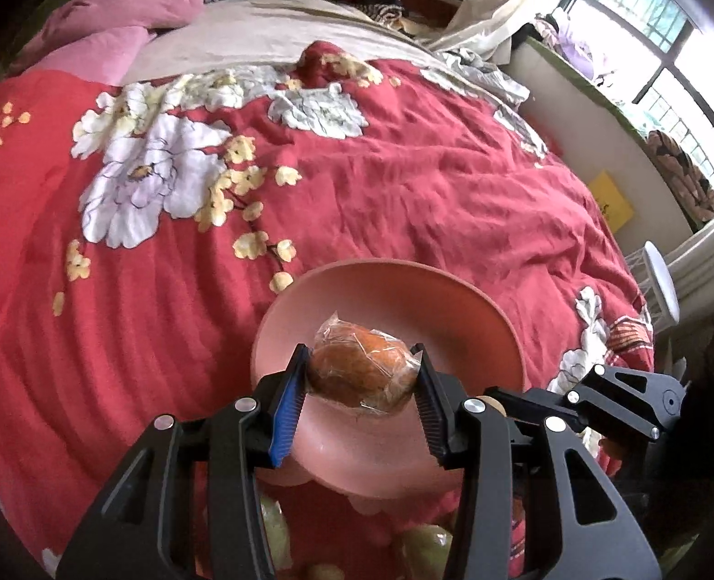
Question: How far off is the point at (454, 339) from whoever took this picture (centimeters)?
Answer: roughly 17.5 centimeters

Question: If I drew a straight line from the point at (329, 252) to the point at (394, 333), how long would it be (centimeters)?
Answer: roughly 6.8 centimeters

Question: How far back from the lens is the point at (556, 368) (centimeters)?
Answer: roughly 18.2 centimeters

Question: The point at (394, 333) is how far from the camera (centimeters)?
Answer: roughly 17.2 centimeters

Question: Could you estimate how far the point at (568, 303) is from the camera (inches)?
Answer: roughly 8.6 inches

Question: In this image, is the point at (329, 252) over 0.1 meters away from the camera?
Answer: yes

